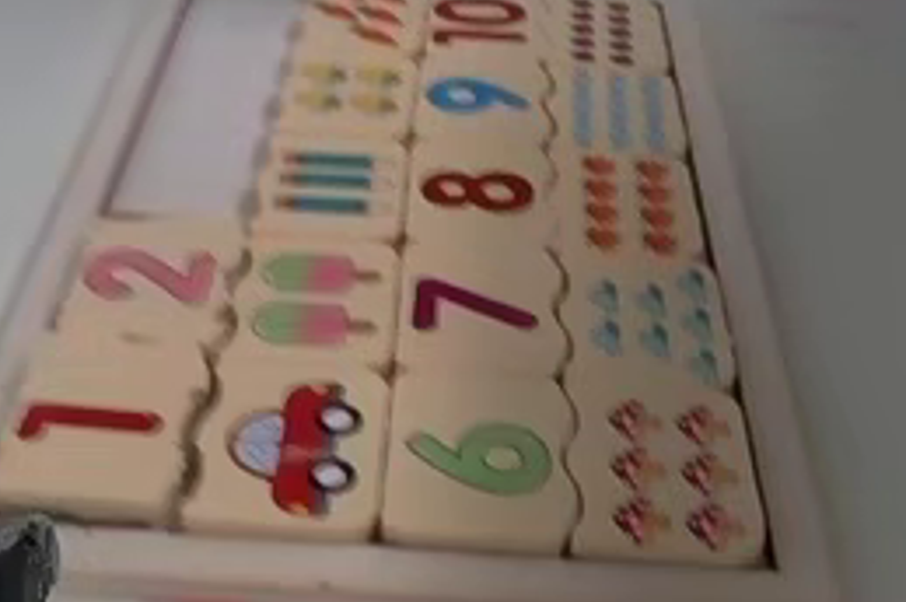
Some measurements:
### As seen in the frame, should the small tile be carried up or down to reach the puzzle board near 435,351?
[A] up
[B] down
A

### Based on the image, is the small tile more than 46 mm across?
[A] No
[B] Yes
A

